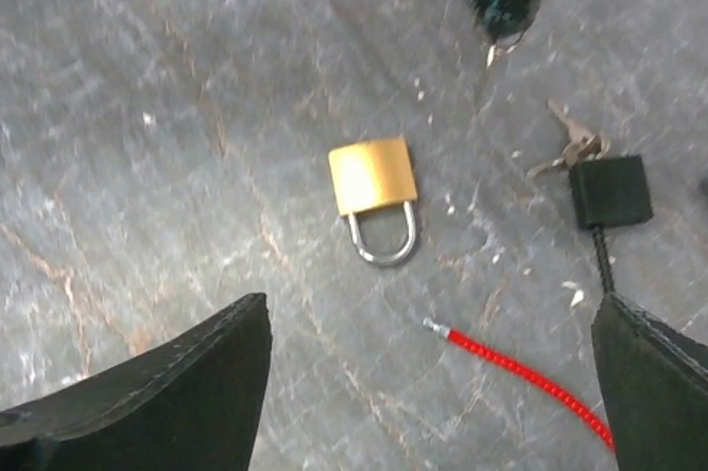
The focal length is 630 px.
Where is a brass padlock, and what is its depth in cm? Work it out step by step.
Pixel: (372, 166)
Endpoints: (366, 141), (389, 265)
Size in pixels = √((389 − 366)² + (265 − 141)²) = 126 px
Real size ≈ 5.8 cm
Depth = focal length × real size / size in pixels = 630 × 5.8 / 126 = 29.0 cm
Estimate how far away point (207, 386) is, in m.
0.105
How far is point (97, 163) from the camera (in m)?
0.291
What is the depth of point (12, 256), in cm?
27.9
